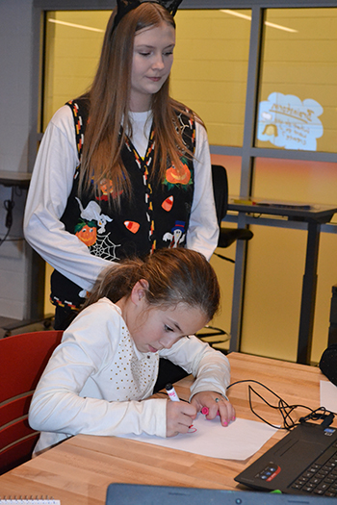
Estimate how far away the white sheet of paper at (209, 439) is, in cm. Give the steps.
Endpoints: (124, 436), (256, 451)
Actual span ≈ 24.3 cm
Apparent span = √((256 - 124)² + (451 - 436)²) = 133 px
Focal length ≈ 610 px
Distance = focal length · actual span / apparent span = 610 · 24.3 / 133 = 111.5 cm
